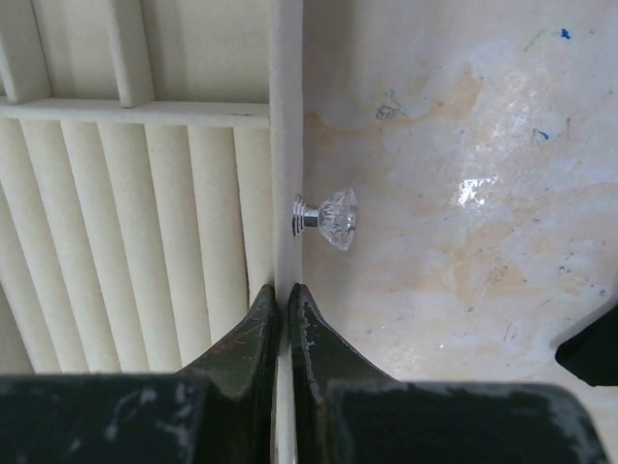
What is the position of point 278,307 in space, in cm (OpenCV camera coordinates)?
(-0.9, 2.2, 12.2)

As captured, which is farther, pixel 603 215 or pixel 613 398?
pixel 613 398

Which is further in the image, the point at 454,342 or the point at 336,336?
the point at 454,342

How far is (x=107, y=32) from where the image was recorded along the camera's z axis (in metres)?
0.148

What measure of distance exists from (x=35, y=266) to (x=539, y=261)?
0.224 metres

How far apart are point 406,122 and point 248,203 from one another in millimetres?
70

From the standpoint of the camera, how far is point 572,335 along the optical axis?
0.642 ft

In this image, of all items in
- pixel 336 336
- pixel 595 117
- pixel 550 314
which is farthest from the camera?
pixel 550 314

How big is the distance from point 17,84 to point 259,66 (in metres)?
0.092

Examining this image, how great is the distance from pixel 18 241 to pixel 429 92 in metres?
0.189

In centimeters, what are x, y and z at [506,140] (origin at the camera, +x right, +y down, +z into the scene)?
(7.6, -3.5, 16.2)

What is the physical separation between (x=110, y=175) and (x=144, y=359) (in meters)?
0.093

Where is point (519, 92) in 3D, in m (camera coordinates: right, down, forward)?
(0.076, -0.050, 0.153)

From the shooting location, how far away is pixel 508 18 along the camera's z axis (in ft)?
0.471

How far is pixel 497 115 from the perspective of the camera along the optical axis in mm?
158

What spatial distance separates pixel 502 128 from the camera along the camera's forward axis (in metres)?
0.160

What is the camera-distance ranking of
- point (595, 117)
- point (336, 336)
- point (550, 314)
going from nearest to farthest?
point (336, 336) < point (595, 117) < point (550, 314)

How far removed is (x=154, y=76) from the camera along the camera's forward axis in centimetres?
15.5

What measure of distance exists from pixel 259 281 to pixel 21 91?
0.116 meters

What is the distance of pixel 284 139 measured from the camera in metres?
0.113

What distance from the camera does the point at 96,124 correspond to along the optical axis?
15.3 centimetres

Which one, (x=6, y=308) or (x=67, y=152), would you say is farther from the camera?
(x=6, y=308)

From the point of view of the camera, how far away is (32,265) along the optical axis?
187mm
